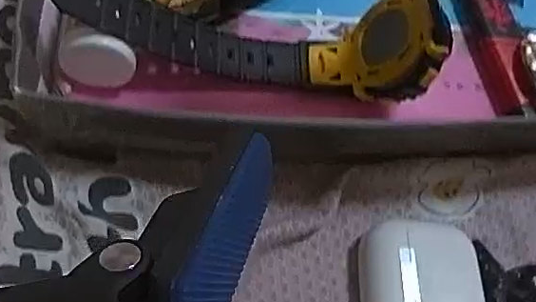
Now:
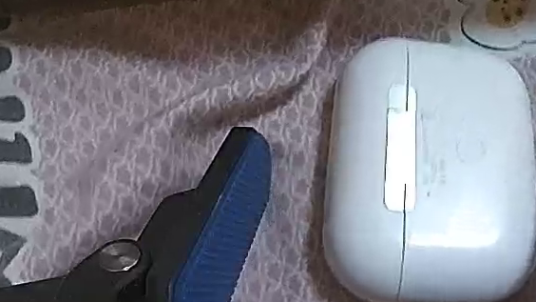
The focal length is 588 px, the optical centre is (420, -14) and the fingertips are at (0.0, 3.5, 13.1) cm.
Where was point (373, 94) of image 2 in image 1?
[390, 252]
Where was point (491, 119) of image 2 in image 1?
[457, 265]
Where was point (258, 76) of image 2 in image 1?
[296, 218]
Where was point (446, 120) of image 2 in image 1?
[433, 267]
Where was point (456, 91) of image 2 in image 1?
[437, 251]
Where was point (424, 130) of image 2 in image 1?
[422, 273]
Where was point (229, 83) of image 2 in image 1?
[275, 221]
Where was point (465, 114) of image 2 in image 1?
[443, 264]
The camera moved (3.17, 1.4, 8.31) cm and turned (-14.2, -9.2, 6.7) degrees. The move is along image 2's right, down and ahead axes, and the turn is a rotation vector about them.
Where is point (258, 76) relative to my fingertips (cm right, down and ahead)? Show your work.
Match in image 1: (296, 218)
Lens distortion: significant, but it mostly cancels in the depth
With the camera's turn undone = (296, 218) rotated by (14.2, 9.2, -6.7) degrees = (415, 66)
Disparity in x = 415 - 258 = 157 px
Pixels from centre = 415 - 420 = -5 px
Depth = (focal length × move right - pixels from centre × move ahead) / disparity = (588 × 3.17 - (-5) × 8.31) / 157 = (1863.96 - (-41.55)) / 157 = 1905.51 / 157 = 12.1 cm
Right of the camera = (x - centre x) × depth / focal length = (258 - 420) × 12.1 / 588 = -3.3 cm
Down from the camera = (y - centre y) × depth / focal length = (76 - (-14)) × 12.1 / 588 = 1.9 cm
Offset = (right, down, depth) - fingertips = (-3.3, 1.9, 12.1) - (0.0, 3.5, 13.1) = (-3.3, -1.6, -1.0) cm
Would closing now pinch that exact spot? maybe
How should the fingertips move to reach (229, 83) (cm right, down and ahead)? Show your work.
Match in image 1: (275, 221)
Lens distortion: significant, but it mostly cancels in the depth
With the camera's turn undone = (275, 221) rotated by (14.2, 9.2, -6.7) degrees = (396, 70)
Disparity in x = 396 - 229 = 167 px
Pixels from centre = 396 - 420 = -24 px
Depth = (focal length × move right - pixels from centre × move ahead) / disparity = (588 × 3.17 - (-24) × 8.31) / 167 = (1863.96 - (-199.44)) / 167 = 2063.4 / 167 = 12.4 cm
Right of the camera ≈ -4.2 cm
Down from the camera ≈ 2.1 cm
Offset = (right, down, depth) - fingertips = (-4.2, 2.1, 12.4) - (0.0, 3.5, 13.1) = (-4.2, -1.4, -0.7) cm
Would closing now pinch that exact spot? maybe
